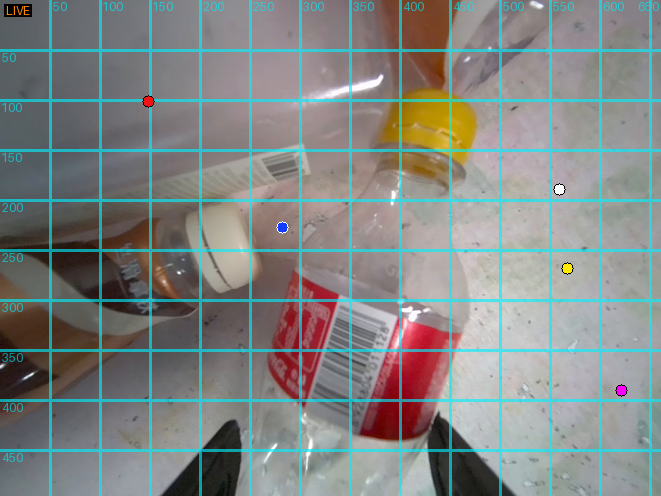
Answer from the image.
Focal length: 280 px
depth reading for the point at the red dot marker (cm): 7
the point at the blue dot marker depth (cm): 13
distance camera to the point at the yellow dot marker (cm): 13
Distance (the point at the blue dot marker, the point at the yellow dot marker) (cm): 14
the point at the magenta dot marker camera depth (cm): 14
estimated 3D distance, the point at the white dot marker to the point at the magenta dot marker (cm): 10
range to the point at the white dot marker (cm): 13
